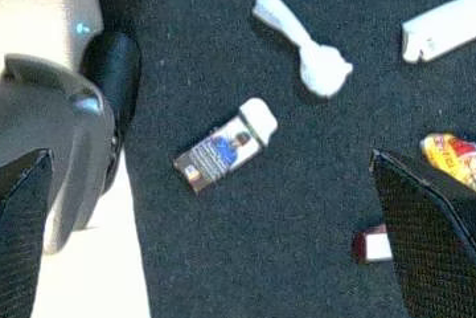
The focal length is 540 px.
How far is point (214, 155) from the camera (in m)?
0.613
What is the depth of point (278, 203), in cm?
64.8
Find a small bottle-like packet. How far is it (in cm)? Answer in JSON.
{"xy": [234, 143], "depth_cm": 61.1}
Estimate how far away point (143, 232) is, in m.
0.653
